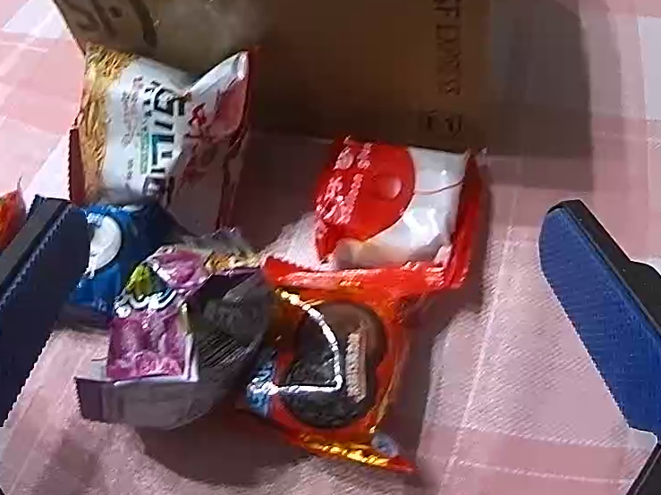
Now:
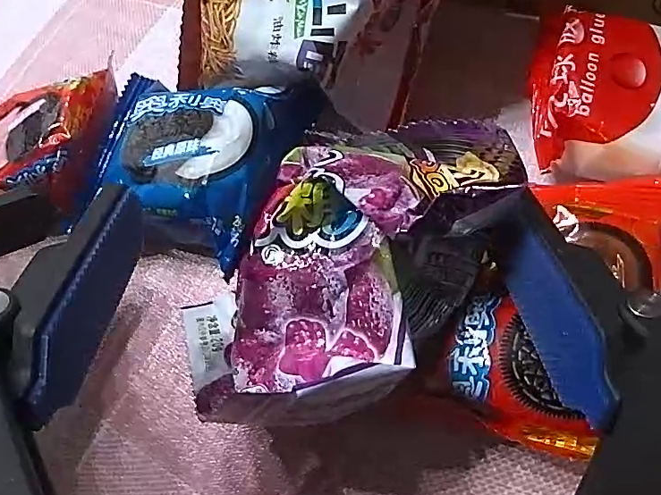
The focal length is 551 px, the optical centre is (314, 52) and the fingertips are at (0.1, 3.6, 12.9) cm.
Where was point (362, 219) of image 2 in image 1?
[172, 289]
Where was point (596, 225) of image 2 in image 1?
[349, 300]
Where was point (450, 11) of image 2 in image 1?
[265, 141]
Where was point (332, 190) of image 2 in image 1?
[152, 270]
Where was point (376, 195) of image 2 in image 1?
[177, 274]
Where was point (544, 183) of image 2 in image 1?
[320, 269]
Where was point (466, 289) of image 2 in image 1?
[257, 341]
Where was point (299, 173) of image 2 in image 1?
[140, 261]
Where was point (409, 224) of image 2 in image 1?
[193, 291]
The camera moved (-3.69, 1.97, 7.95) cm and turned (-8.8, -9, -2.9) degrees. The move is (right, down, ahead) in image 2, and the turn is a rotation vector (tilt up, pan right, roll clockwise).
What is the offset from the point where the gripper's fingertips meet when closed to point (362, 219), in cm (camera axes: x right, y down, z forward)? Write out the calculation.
Match in image 1: (172, 289)
Lens distortion: too large to triangulate
Depth: about 11.6 cm
Right of the camera = (x - centre x) * depth / focal length = (362 - 314) * 11.6 / 551 = 1.0 cm
Down from the camera = (y - centre y) * depth / focal length = (219 - 52) * 11.6 / 551 = 3.5 cm
Offset = (right, down, depth) - fingertips = (1.0, 3.5, 11.6) - (0.1, 3.6, 12.9) = (0.9, -0.1, -1.3) cm
Is that point where the fingertips would close? yes
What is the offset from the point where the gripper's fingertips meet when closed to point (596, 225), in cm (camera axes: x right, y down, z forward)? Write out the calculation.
Match in image 1: (349, 300)
Lens distortion: too large to triangulate
Depth: about 13.3 cm
Right of the camera: about 7.8 cm
Down from the camera: about 4.8 cm
Offset = (right, down, depth) - fingertips = (7.8, 4.8, 13.3) - (0.1, 3.6, 12.9) = (7.7, 1.2, 0.4) cm
Is that point where the fingertips would close? no
